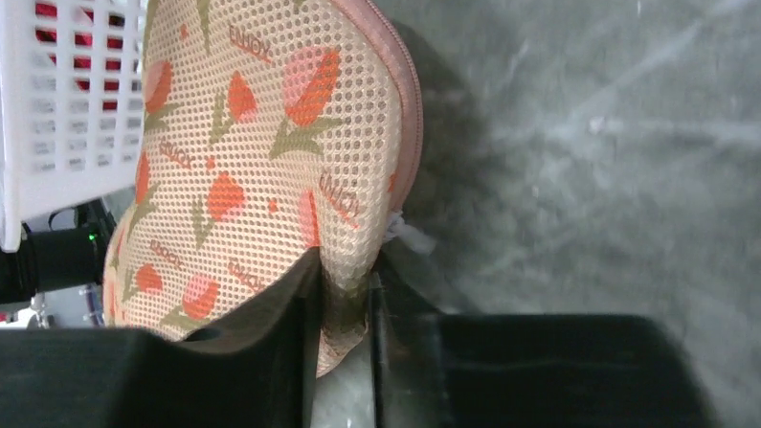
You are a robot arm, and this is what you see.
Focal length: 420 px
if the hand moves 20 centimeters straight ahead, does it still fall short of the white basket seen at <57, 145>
No.

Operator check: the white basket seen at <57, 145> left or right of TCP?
left

